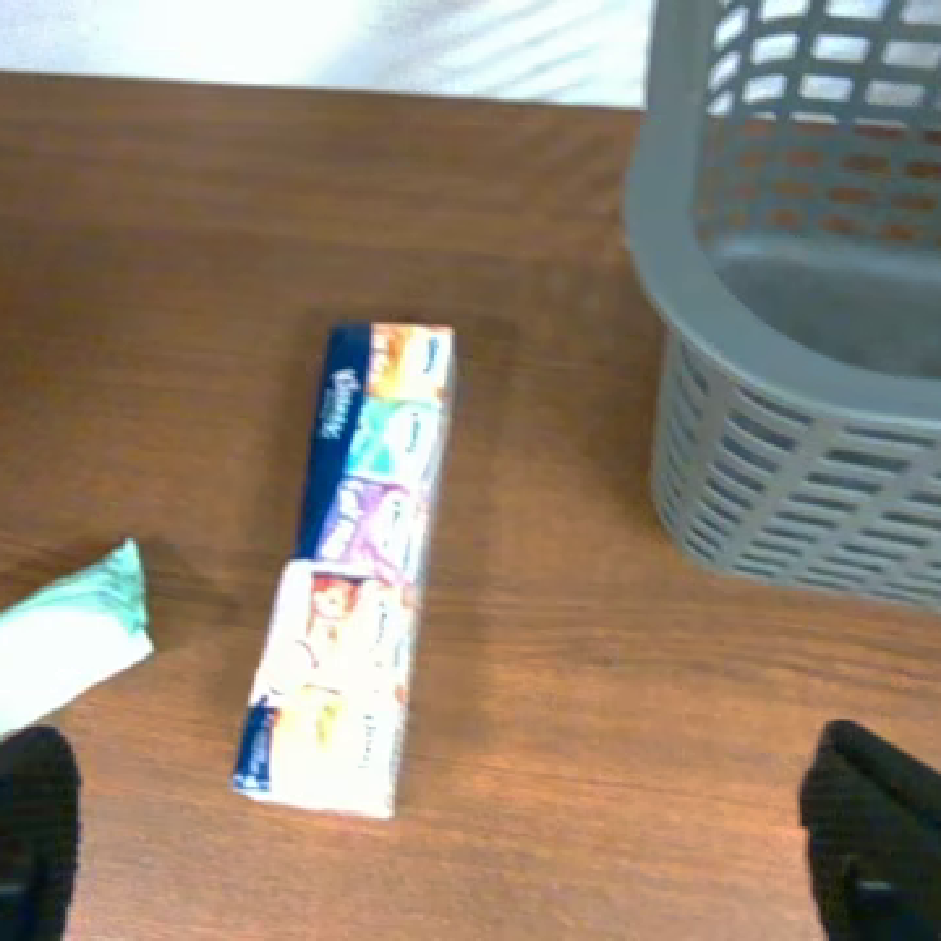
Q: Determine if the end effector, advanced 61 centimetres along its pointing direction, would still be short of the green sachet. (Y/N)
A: N
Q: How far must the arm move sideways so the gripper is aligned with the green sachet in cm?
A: left: 22.4 centimetres
